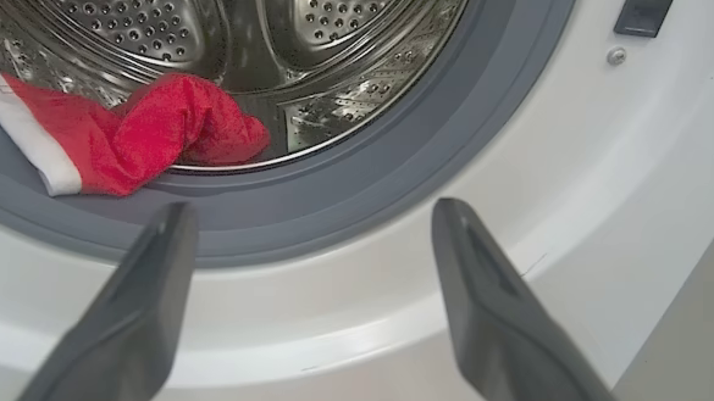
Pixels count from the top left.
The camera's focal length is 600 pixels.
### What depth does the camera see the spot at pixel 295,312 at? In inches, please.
14.8

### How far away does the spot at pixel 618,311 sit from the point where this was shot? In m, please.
0.396

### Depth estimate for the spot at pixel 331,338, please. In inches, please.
15.2

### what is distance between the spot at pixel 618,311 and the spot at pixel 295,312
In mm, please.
201

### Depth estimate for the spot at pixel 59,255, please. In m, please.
0.319

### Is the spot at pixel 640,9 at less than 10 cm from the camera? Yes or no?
no

